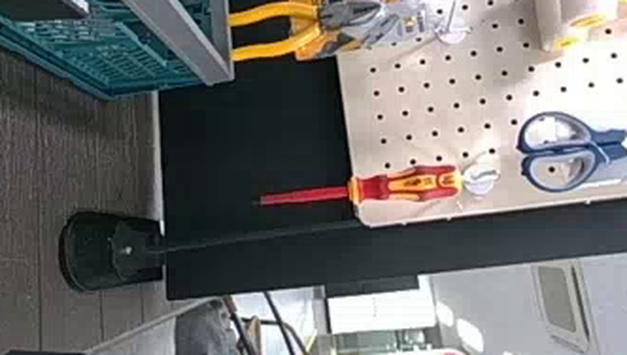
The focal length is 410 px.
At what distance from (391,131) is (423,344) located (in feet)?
14.733

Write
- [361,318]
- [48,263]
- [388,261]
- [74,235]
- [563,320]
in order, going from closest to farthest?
[48,263] → [74,235] → [388,261] → [563,320] → [361,318]

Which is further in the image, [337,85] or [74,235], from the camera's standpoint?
[337,85]

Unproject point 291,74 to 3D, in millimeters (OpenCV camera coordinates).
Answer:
(-30, -138, 551)

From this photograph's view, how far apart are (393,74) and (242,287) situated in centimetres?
32.0

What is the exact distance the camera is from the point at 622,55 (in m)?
0.467

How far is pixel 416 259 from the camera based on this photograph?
0.488 metres

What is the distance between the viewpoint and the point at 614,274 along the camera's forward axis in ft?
9.275

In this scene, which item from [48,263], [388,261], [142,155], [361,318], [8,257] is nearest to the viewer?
[8,257]

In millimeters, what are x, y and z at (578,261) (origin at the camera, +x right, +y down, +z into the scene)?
(1981, 631, 3129)

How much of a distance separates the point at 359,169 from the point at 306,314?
165.73 inches

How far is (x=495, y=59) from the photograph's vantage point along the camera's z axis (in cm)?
48.0

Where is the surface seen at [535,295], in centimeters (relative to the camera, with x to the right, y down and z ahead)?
(201.1, 107.5, 378.2)

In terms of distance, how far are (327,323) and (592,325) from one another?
8.292 feet

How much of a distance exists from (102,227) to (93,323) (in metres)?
0.095

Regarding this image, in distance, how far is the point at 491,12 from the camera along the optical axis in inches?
19.21

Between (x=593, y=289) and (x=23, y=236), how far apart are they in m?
3.553

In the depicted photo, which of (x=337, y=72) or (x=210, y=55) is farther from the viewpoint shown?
(x=337, y=72)

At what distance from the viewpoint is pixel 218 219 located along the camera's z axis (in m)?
0.539

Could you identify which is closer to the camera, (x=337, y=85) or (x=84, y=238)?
(x=84, y=238)

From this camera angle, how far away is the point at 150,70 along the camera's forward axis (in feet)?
1.384

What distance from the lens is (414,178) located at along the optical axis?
1.212 ft

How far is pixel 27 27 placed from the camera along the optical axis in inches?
12.38
